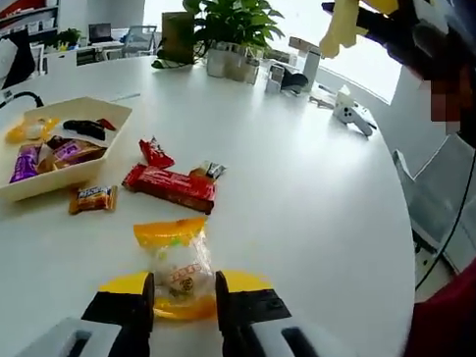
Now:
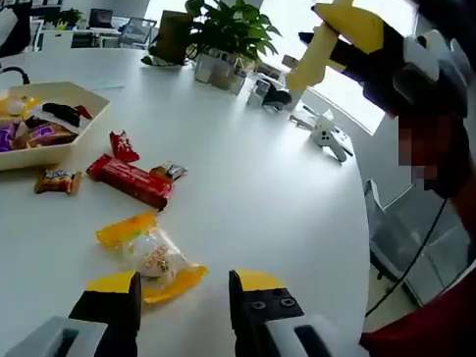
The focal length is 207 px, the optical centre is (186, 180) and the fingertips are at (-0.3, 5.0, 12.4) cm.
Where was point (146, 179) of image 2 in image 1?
[187, 183]
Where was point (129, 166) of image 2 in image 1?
[166, 172]
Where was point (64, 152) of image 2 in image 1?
[94, 168]
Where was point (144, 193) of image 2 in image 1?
[188, 198]
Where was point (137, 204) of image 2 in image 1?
[182, 211]
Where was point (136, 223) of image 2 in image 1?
[183, 231]
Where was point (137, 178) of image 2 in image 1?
[178, 184]
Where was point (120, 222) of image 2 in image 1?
[168, 232]
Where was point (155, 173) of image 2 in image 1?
[195, 175]
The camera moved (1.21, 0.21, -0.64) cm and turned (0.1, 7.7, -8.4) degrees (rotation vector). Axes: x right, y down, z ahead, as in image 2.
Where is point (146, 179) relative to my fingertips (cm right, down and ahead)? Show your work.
Same point in image 1: (187, 183)
Lens distortion: small
With the camera's turn undone = (187, 183) rotated by (-0.1, -7.7, 8.4) degrees = (159, 181)
Disparity in x = 159 - 146 = 13 px
Pixels from centre = 159 - 186 = -27 px
Depth = (focal length * move right - pixels from centre * move ahead) / disparity = (207 * 1.21 - (-27) * (-0.64)) / 13 = (250.47 - 17.28) / 13 = 233.19 / 13 = 17.9 cm
Right of the camera = (x - centre x) * depth / focal length = (146 - 186) * 17.9 / 207 = -3.5 cm
Down from the camera = (y - centre y) * depth / focal length = (179 - 180) * 17.9 / 207 = -0.1 cm
Offset = (right, down, depth) - fingertips = (-3.5, -0.1, 17.9) - (-0.3, 5.0, 12.4) = (-3.2, -5.1, 5.5) cm
Between the fingers? no
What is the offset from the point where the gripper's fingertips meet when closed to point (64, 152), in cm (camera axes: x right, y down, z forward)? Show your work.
Same point in image 1: (94, 168)
Lens distortion: too large to triangulate
Depth by eye ~ 16.5 cm
Right of the camera ~ -11.3 cm
Down from the camera ~ -2.6 cm
Offset = (right, down, depth) - fingertips = (-11.3, -2.6, 16.5) - (-0.3, 5.0, 12.4) = (-11.0, -7.6, 4.1) cm
Between the fingers? no
